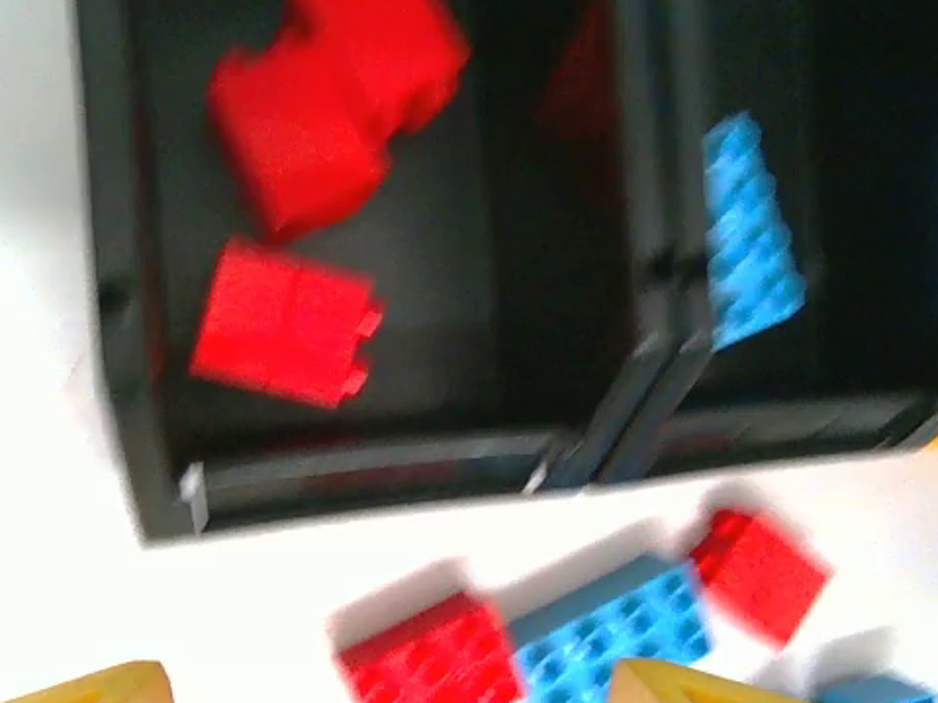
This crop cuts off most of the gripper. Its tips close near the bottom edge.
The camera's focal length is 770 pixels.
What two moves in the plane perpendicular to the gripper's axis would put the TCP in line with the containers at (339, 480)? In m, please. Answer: You'd move 0.012 meters left and 0.026 meters down.
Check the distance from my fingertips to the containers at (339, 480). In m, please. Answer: Close to 0.100 meters.
